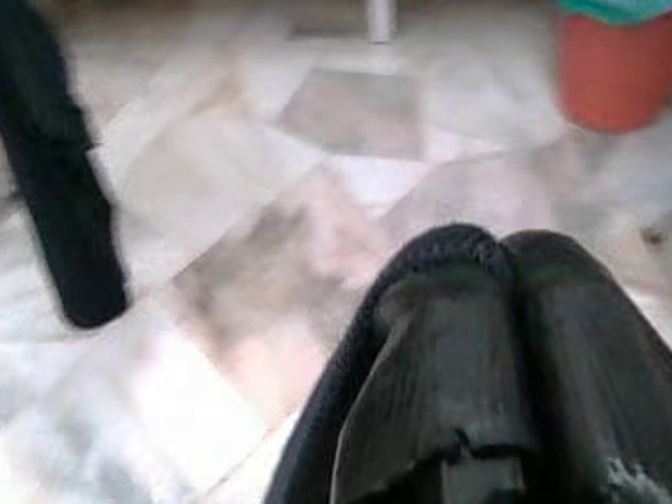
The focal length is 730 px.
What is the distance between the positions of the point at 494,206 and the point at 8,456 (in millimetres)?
773

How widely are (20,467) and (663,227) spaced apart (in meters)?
0.919

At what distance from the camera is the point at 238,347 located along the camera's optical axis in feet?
3.270

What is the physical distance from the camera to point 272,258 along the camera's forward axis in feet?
3.641

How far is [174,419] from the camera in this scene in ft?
3.050

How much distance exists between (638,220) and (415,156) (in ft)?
1.252

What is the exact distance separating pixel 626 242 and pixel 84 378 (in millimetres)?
801

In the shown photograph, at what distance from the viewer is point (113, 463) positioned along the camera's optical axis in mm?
896

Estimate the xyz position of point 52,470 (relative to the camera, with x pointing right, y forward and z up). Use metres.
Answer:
(-0.347, 0.897, -0.269)

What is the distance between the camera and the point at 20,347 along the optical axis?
103.0 centimetres

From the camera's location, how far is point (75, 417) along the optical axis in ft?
3.095

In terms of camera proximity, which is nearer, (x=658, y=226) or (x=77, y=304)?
(x=77, y=304)

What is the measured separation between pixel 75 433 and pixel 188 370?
6.22 inches

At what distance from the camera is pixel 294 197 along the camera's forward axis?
3.936ft

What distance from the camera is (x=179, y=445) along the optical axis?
2.964ft

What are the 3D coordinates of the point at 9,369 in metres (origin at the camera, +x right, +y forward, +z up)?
(-0.443, 1.005, -0.160)

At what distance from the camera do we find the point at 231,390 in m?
0.950

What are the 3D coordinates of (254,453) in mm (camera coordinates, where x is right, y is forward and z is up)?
(-99, 886, -247)

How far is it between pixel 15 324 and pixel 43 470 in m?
0.251
